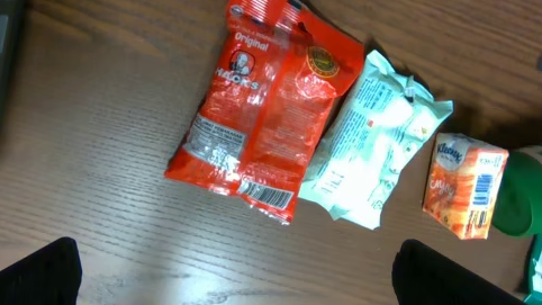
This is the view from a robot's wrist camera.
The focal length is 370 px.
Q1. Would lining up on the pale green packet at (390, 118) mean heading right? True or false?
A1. true

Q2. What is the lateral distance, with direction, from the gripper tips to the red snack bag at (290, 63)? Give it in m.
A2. 0.041 to the right

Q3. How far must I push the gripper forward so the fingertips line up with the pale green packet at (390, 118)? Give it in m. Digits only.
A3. 0.188

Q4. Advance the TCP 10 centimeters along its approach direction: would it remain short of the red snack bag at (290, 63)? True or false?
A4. true

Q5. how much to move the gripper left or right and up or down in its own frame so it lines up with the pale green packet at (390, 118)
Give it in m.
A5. 0.122 to the right, then 0.045 down

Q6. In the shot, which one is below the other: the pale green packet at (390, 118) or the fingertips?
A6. the fingertips

